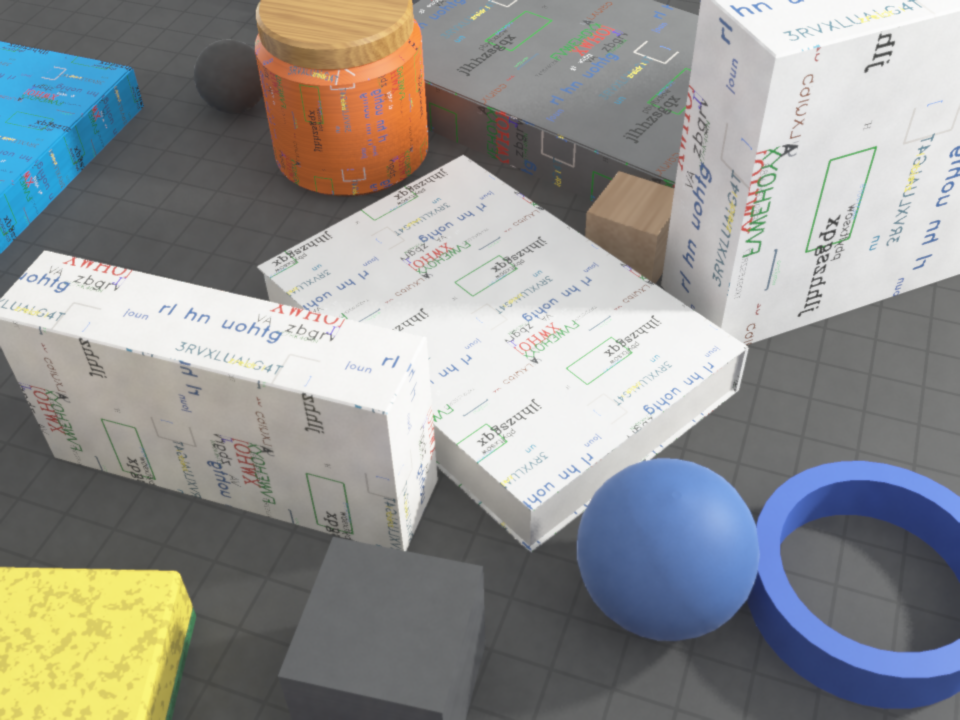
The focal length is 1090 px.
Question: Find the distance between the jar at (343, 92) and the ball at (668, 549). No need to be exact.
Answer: 30 cm

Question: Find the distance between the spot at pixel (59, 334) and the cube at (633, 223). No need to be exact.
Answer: 27 cm

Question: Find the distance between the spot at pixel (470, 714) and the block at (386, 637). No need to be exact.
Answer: 6 cm

